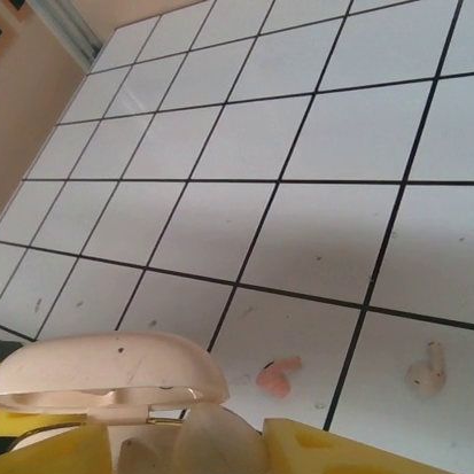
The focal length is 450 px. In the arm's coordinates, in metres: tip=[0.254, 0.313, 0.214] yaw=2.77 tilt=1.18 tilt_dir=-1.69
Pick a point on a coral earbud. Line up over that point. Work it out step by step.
Coral earbud: at (277, 372)
Spot straight below the gripper: (183, 447)
Gap right in the image ≈ -0.040 m, ignoring height (the point only appears right of the landing spot because of the viewpoint)
Gap up in the image ≈ 0.102 m
Image right, in the arm's axes = (cos(yaw), sin(yaw)) = (cos(2.77), sin(2.77)) = (-0.932, 0.363)
Image up, in the arm's axes = (-sin(yaw), cos(yaw)) = (-0.363, -0.932)
Move = gap right × image right + gap up × image up = -0.040 × (-0.932, 0.363) + 0.102 × (-0.363, -0.932) = (0.000, -0.110) m
Goal = tip + move = (0.254, 0.313) + (0.000, -0.110) = (0.254, 0.203) m
Length of the move = √(0.000² + (-0.110)²) = 0.110 m
Already lined up (within 0.02 m)? 0.110 ≥ 0.02, so no
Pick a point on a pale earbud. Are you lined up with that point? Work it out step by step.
Pale earbud: at (426, 370)
Spot straight below the gripper: (183, 447)
Gap right in the image ≈ 0.046 m
Gap up in the image ≈ 0.083 m
Image right, in the arm's axes = (cos(yaw), sin(yaw)) = (cos(2.77), sin(2.77)) = (-0.932, 0.363)
Image up, in the arm's axes = (-sin(yaw), cos(yaw)) = (-0.363, -0.932)
Move = gap right × image right + gap up × image up = 0.046 × (-0.932, 0.363) + 0.083 × (-0.363, -0.932) = (-0.073, -0.061) m
Goal = tip + move = (0.254, 0.313) + (-0.073, -0.061) = (0.181, 0.252) m
Length of the move = √((-0.073)² + (-0.061)²) = 0.095 m
Lined up (within 0.02 m)? 0.095 ≥ 0.02, so no
